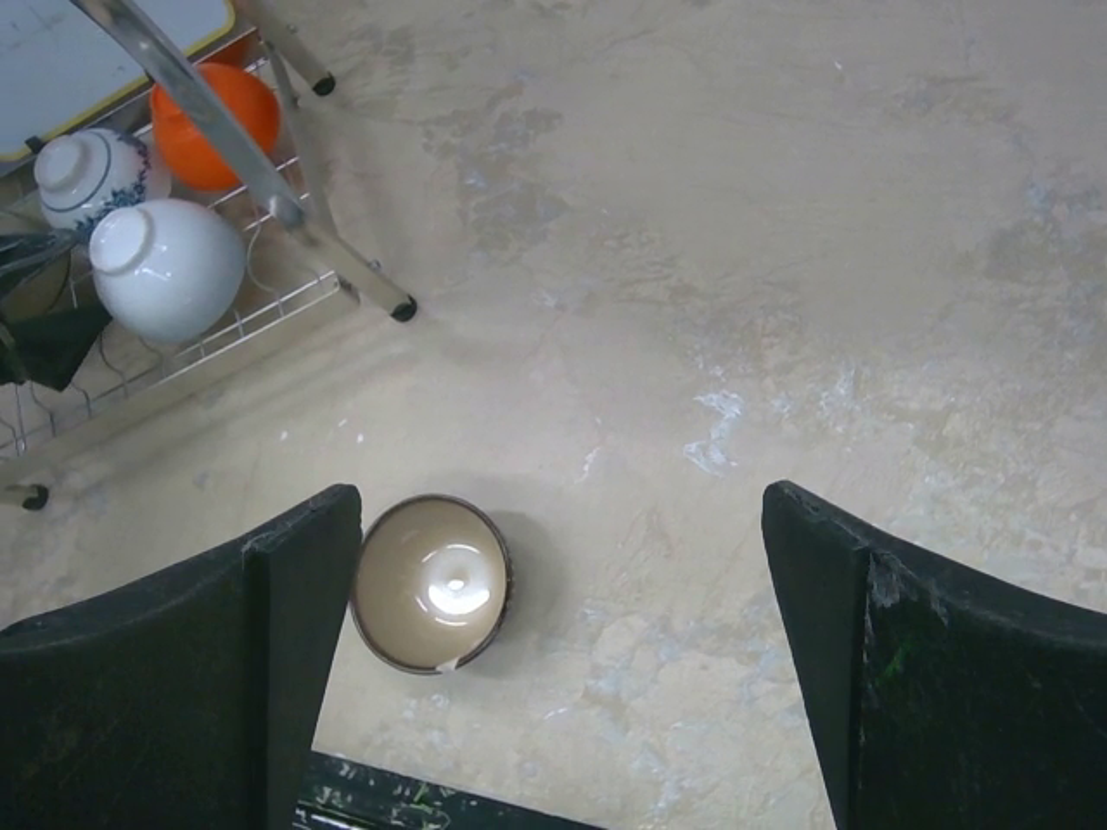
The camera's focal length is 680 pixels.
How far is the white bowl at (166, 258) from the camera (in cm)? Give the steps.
True size ≈ 10.8 cm
Opposite edges: (167, 199), (167, 341)
Size in pixels = 341 - 199 = 142 px
Distance from the camera = focal length * true size / size in pixels = 680 * 10.8 / 142 = 51.7 cm
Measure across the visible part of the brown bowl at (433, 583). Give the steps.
True size ≈ 11.4 cm
Opposite edges: (411, 672), (454, 497)
Size in pixels = sqrt((454 - 411)^2 + (672 - 497)^2) = 180 px
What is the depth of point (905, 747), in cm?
8.5
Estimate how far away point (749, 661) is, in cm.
42.7
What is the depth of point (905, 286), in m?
0.46
